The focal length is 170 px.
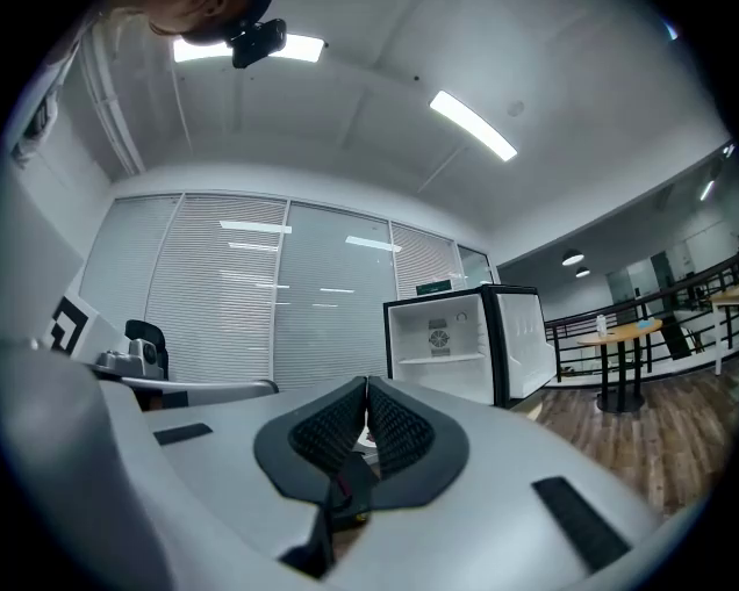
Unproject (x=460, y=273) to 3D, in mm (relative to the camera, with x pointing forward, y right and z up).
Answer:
(2265, 1268, 305)

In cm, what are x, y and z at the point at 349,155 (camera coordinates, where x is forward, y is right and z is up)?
(205.8, -28.8, 197.5)

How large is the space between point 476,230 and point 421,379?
3.122 m

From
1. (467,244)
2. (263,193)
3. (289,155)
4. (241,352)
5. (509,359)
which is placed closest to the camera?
(509,359)

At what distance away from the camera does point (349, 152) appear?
207.3 centimetres

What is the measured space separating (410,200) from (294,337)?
228.7cm

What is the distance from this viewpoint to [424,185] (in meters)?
2.178

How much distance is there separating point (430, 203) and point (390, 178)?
72.6cm

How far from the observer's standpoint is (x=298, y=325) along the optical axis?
129.2 centimetres

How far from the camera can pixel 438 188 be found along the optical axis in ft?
8.511

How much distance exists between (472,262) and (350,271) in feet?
6.808

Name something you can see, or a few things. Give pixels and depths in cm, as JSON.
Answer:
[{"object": "fridge", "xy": [446, 343], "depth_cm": 80.4}]

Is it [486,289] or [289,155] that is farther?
[289,155]

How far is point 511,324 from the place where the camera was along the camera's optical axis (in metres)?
0.564

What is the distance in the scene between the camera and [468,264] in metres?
2.496

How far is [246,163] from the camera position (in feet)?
4.735

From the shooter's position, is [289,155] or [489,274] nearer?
[289,155]

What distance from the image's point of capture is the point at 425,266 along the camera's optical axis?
2.009 metres
